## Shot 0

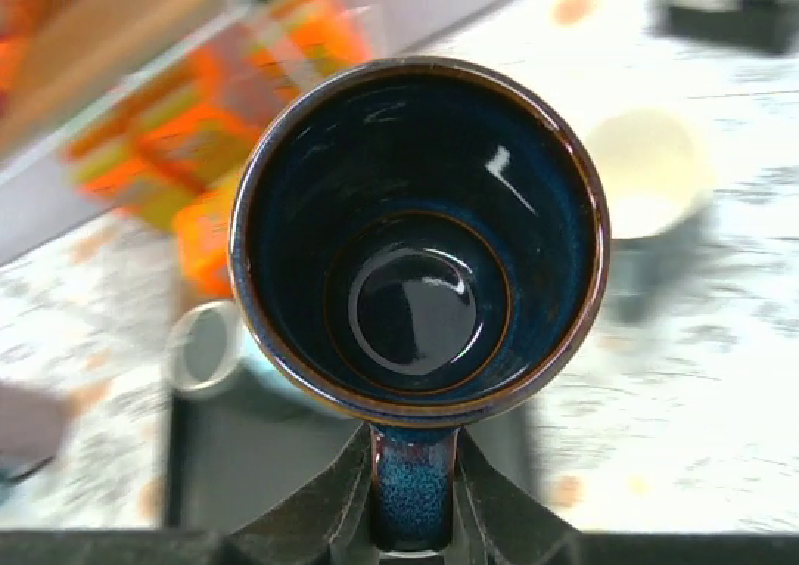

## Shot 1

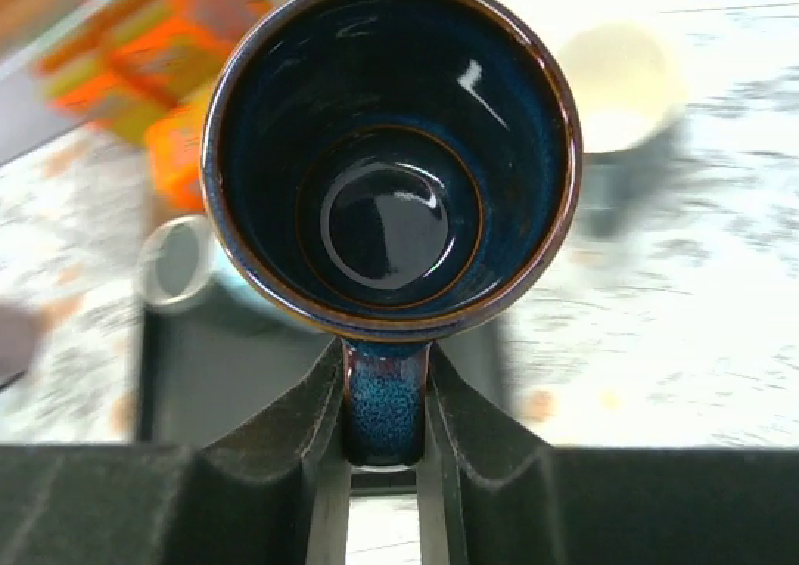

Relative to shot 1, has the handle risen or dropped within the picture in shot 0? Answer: dropped
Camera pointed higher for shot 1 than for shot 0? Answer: no
